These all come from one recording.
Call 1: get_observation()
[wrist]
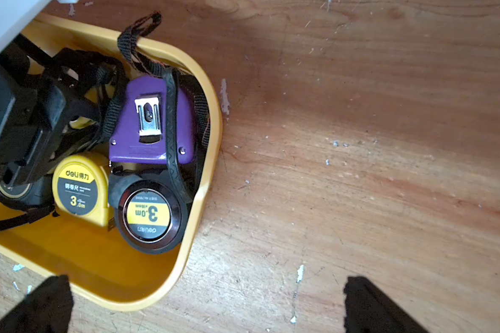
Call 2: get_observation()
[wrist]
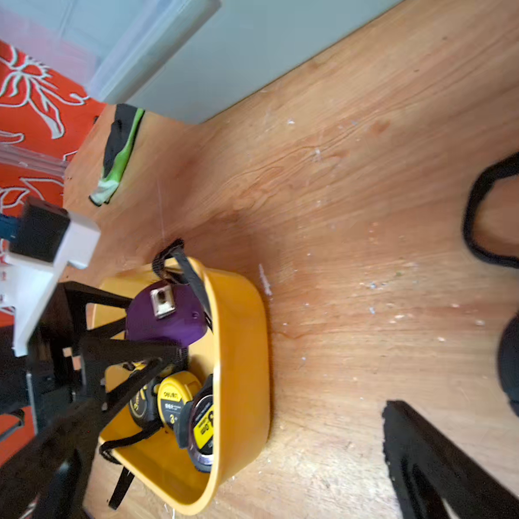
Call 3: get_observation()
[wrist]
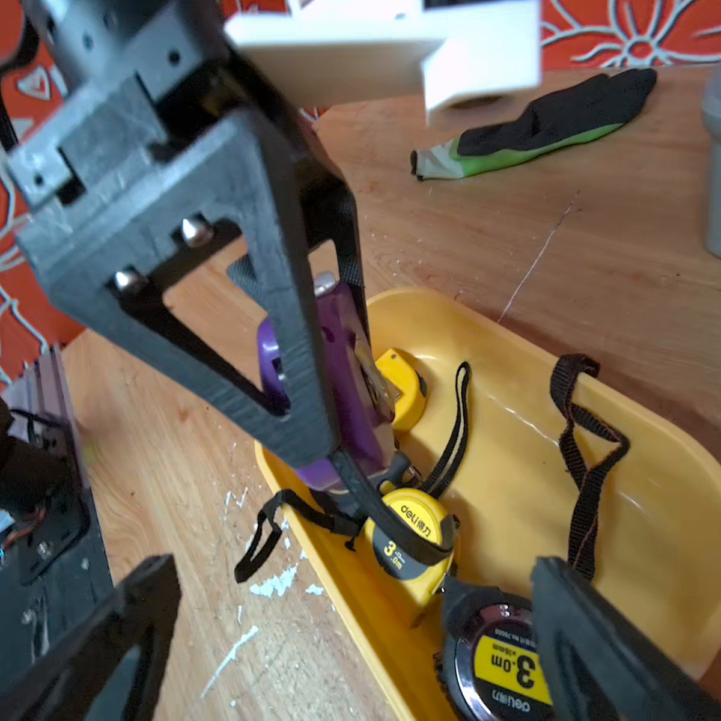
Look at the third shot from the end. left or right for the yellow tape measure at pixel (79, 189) Left.
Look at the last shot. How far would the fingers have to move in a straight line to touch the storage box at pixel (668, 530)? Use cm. 20.0 cm.
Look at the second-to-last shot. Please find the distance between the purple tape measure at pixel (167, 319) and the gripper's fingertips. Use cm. 16.2 cm.
